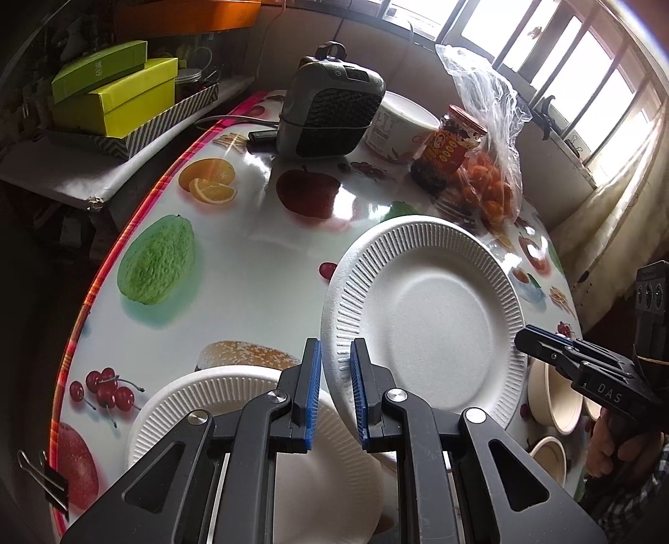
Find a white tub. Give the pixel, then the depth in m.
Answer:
(399, 128), 0.317 m

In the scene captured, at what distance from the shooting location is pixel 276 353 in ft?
0.600

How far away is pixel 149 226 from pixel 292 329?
0.553 ft

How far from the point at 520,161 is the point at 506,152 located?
0.257 metres

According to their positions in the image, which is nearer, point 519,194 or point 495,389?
point 495,389

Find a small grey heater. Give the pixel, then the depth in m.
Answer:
(330,113), 0.237 m

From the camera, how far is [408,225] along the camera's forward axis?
0.539 feet

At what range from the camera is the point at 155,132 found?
255mm

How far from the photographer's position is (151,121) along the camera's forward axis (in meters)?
0.235

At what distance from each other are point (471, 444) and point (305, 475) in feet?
0.452

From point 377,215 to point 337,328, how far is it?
0.652 feet

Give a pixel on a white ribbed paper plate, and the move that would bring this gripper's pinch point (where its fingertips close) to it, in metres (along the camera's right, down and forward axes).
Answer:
(427,318), offset (0.061, -0.010, 0.027)

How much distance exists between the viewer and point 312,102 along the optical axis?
0.214 m

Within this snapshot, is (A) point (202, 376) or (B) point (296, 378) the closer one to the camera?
(B) point (296, 378)

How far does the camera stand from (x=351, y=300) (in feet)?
0.449

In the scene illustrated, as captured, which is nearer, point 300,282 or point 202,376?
point 202,376

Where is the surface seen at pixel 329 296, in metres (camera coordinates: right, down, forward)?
(-0.002, 0.008, 0.134)

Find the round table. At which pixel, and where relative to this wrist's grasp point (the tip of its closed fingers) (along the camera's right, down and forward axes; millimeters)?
(259, 268), offset (-62, -45, 82)

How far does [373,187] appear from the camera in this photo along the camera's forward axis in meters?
0.319

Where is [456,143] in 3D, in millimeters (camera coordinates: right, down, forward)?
(169, -188, 285)

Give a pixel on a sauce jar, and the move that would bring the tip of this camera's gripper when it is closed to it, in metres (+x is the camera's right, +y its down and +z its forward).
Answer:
[450, 149], offset (0.163, -0.217, 0.166)

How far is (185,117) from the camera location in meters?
0.303
